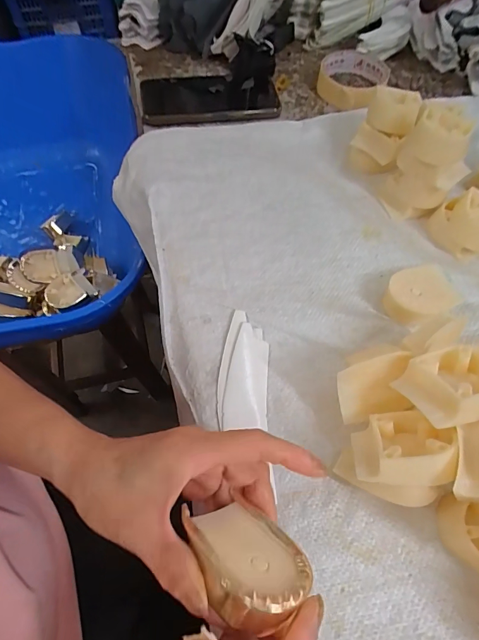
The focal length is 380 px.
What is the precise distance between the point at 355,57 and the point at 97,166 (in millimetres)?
508

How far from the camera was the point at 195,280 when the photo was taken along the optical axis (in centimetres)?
35.5

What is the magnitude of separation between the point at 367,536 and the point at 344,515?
2.0cm

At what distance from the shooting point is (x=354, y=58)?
56.1 cm

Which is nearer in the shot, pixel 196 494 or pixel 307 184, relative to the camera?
pixel 196 494

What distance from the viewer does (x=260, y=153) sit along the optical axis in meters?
0.454

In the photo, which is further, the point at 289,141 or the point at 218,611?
the point at 289,141

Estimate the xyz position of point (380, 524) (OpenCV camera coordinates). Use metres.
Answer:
(0.100, 0.146, 0.251)

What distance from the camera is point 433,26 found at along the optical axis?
1.917ft

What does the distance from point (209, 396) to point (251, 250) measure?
0.510 feet

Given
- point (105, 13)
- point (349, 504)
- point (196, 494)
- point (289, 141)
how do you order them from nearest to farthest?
point (196, 494)
point (349, 504)
point (289, 141)
point (105, 13)

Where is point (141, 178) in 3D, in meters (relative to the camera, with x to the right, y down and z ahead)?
(-0.103, -0.142, 0.413)

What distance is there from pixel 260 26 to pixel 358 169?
290 mm

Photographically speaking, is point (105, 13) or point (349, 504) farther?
point (105, 13)

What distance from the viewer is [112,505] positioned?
0.603 feet

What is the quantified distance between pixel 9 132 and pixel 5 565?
822 millimetres

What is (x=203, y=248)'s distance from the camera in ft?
1.234

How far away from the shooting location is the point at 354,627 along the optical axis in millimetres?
216

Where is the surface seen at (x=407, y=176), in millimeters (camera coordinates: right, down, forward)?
(168, -138, 401)

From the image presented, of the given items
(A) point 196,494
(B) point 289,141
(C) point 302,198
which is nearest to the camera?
(A) point 196,494

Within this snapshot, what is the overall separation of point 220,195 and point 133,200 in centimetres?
9.7

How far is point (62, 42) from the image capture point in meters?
0.696

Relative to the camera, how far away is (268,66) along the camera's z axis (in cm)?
52.6
